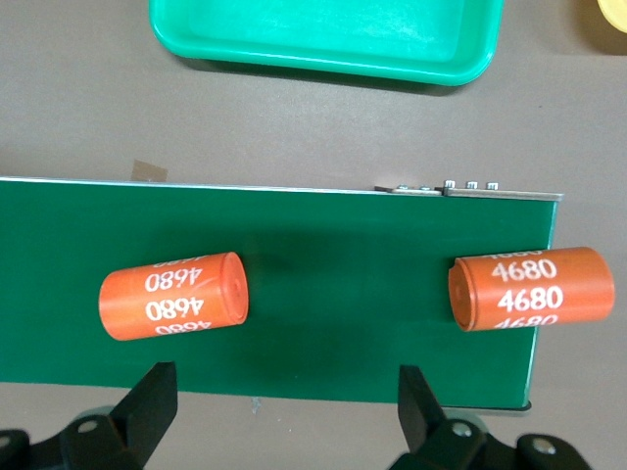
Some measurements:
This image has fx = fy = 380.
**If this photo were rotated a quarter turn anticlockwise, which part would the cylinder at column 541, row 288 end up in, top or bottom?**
top

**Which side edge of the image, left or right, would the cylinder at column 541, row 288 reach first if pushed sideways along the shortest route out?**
right

